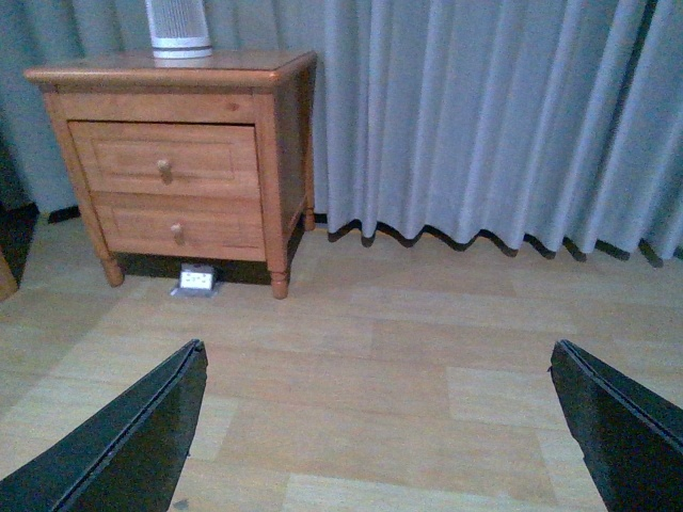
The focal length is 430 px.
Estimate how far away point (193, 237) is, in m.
0.914
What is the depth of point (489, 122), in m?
0.962
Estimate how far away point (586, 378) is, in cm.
8.7
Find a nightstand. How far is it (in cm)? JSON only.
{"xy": [188, 154], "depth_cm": 83.1}
